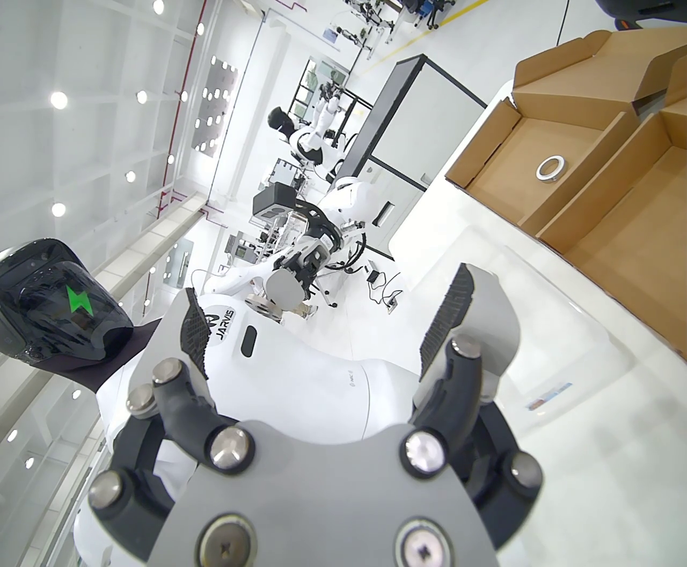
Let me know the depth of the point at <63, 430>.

153.8 inches

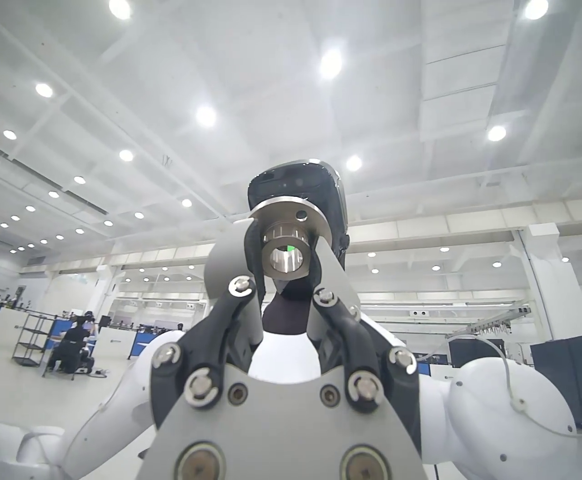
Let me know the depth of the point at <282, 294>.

14.5 inches

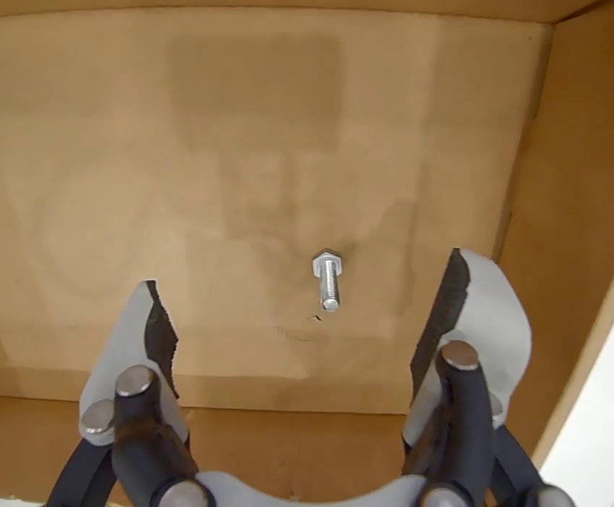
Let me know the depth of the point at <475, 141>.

5.7 inches

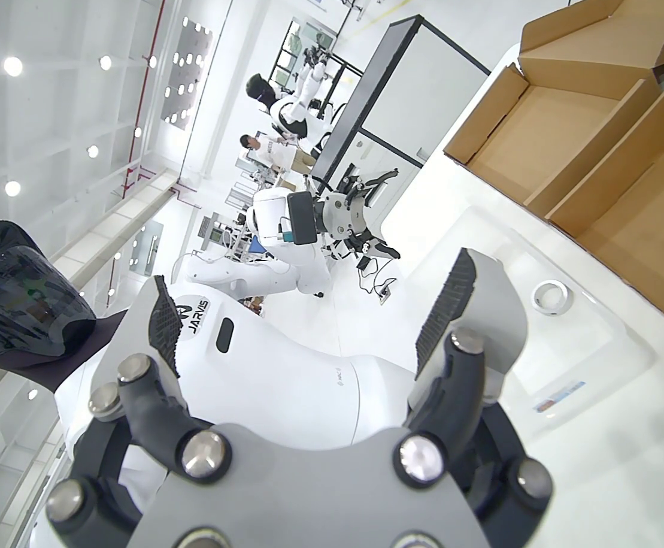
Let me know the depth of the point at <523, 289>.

18.0 inches

